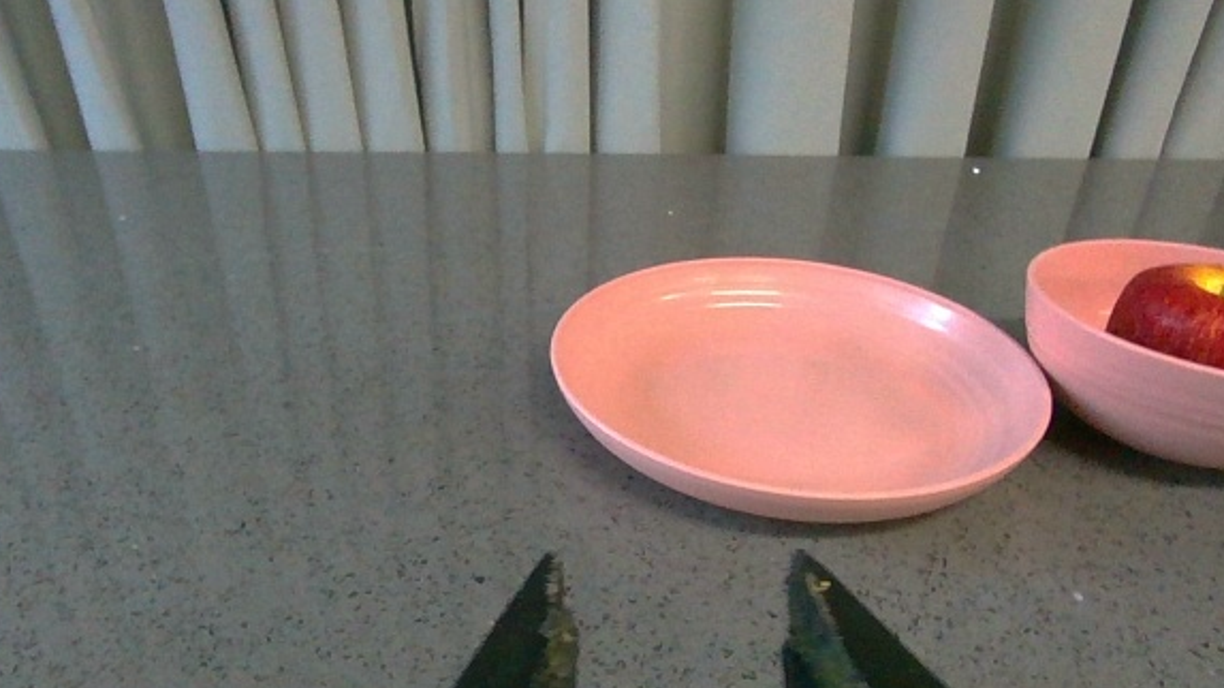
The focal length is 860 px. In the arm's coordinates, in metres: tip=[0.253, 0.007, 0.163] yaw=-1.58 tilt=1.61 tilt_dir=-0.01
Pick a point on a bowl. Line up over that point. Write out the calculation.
Bowl: pixel (1173, 409)
Where the gripper would land: below the picture
Error right in the picture ≈ 0.195 m
Error up in the picture ≈ 0.173 m
Picture right, in the arm's axes = (cos(yaw), sin(yaw)) = (cos(-1.58), sin(-1.58)) = (-0.009, -1.000)
Picture up, in the arm's axes = (-sin(yaw), cos(yaw)) = (1.000, -0.009)
Move = error right × picture right + error up × picture up = 0.195 × (-0.009, -1.000) + 0.173 × (1.000, -0.009) = (0.171, -0.197) m
New position = tip + move = (0.253, 0.007) + (0.171, -0.197) = (0.424, -0.190) m
Length of the move = √(0.171² + (-0.197)²) = 0.261 m
Lined up before the move (within 0.02 m)? 0.261 ≥ 0.02, so no
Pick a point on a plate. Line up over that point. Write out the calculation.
Plate: pixel (780, 387)
Where the gripper would land: below the picture
Error right in the picture ≈ 0.080 m
Error up in the picture ≈ 0.246 m
Picture right, in the arm's axes = (cos(yaw), sin(yaw)) = (cos(-1.58), sin(-1.58)) = (-0.009, -1.000)
Picture up, in the arm's axes = (-sin(yaw), cos(yaw)) = (1.000, -0.009)
Move = error right × picture right + error up × picture up = 0.080 × (-0.009, -1.000) + 0.246 × (1.000, -0.009) = (0.245, -0.082) m
New position = tip + move = (0.253, 0.007) + (0.245, -0.082) = (0.498, -0.075) m
Length of the move = √(0.245² + (-0.082)²) = 0.258 m
Lined up before the move (within 0.02 m)? 0.258 ≥ 0.02, so no
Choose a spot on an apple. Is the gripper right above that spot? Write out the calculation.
Apple: pixel (1197, 313)
Where the gripper would land: below the picture
Error right in the picture ≈ 0.217 m
Error up in the picture ≈ 0.206 m
Picture right, in the arm's axes = (cos(yaw), sin(yaw)) = (cos(-1.58), sin(-1.58)) = (-0.009, -1.000)
Picture up, in the arm's axes = (-sin(yaw), cos(yaw)) = (1.000, -0.009)
Move = error right × picture right + error up × picture up = 0.217 × (-0.009, -1.000) + 0.206 × (1.000, -0.009) = (0.204, -0.219) m
New position = tip + move = (0.253, 0.007) + (0.204, -0.219) = (0.457, -0.212) m
Length of the move = √(0.204² + (-0.219)²) = 0.299 m
Lined up (within 0.02 m)? 0.299 ≥ 0.02, so no
